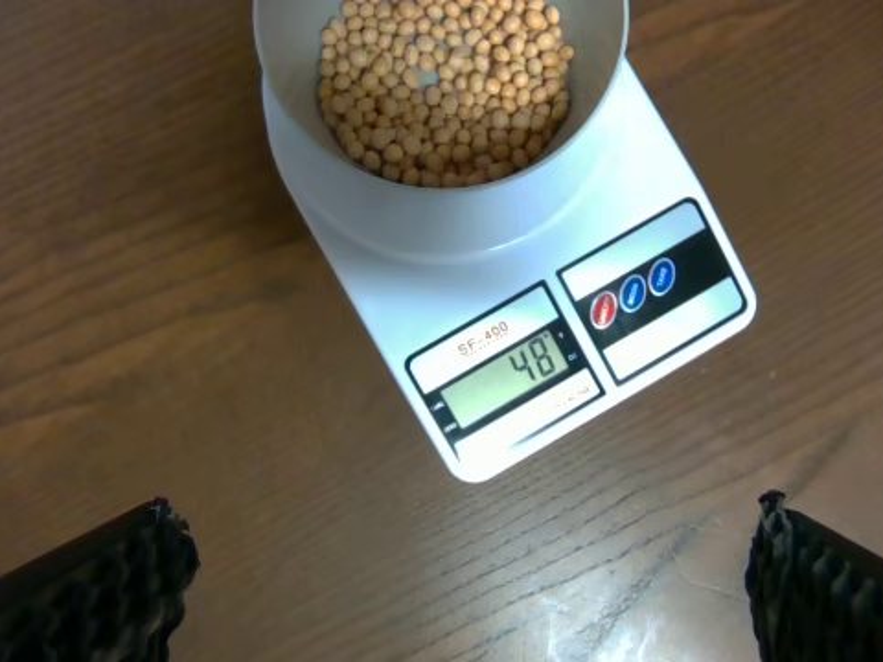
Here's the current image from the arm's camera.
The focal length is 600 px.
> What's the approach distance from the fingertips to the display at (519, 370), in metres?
0.147 m
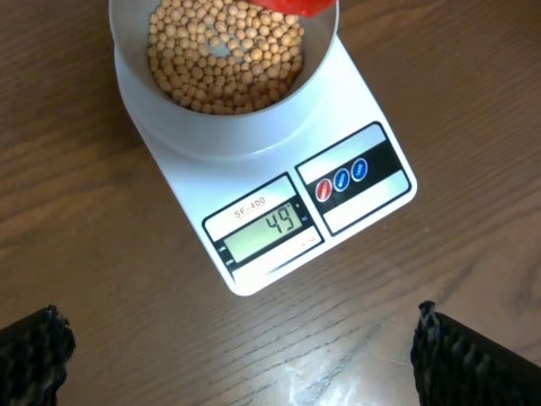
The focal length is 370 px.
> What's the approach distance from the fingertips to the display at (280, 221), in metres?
0.149 m
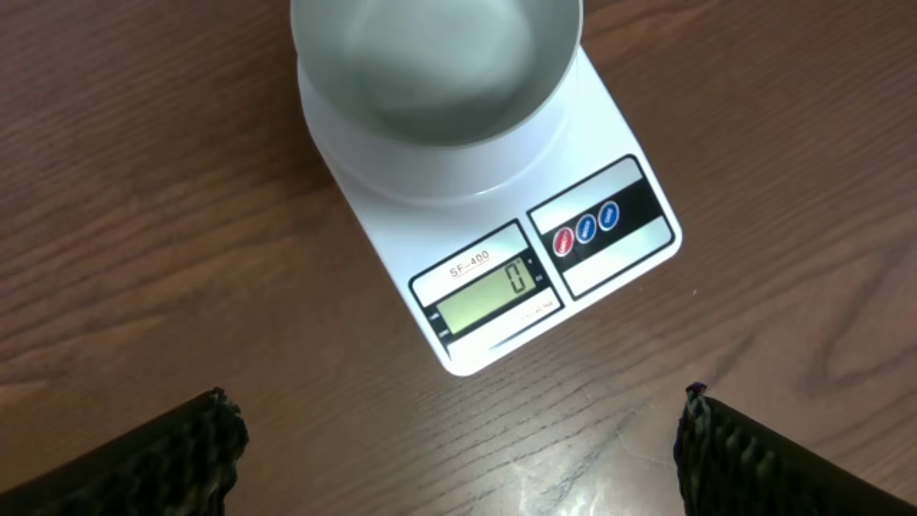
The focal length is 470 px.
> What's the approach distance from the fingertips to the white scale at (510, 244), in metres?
0.157 m
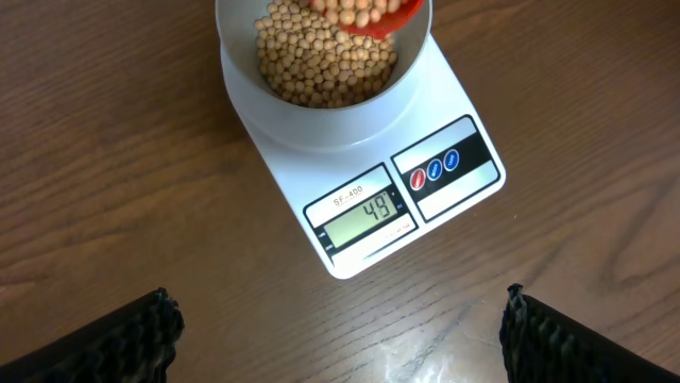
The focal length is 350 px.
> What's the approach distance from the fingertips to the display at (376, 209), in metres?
0.149 m
